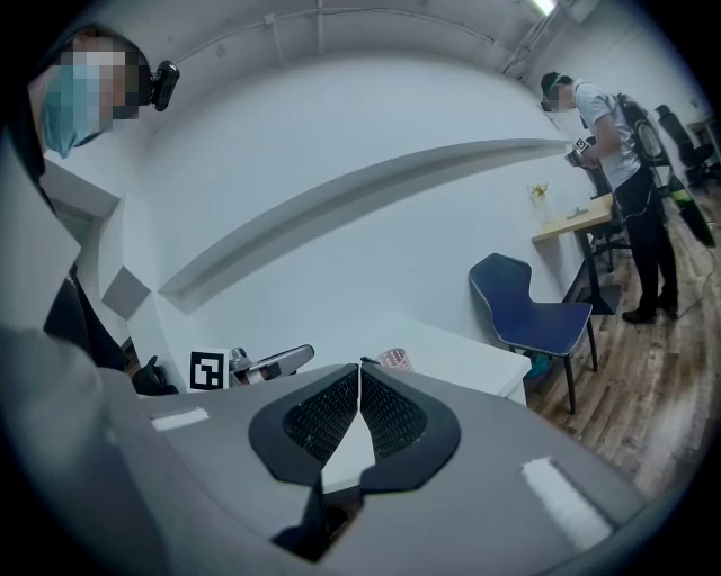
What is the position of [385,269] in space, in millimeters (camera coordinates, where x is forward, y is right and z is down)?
(815, 116, -60)

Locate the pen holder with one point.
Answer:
(397,360)

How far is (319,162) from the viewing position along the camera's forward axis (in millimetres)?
669

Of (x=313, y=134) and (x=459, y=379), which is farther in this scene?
(x=313, y=134)

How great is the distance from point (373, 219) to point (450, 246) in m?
0.437

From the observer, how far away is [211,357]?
17.5 centimetres

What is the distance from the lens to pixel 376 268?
2.664 ft

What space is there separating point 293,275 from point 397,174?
2.564 feet

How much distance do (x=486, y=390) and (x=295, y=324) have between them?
75.1cm

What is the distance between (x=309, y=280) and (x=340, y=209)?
0.391 metres

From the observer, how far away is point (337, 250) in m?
0.806

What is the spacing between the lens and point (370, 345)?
0.718 metres

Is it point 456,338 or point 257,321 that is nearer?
point 456,338

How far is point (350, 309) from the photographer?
785 mm

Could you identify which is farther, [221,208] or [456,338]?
[221,208]

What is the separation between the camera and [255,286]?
760mm

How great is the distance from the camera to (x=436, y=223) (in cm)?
85.9

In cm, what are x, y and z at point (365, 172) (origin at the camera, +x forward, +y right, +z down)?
(72.2, 1.8, -51.5)
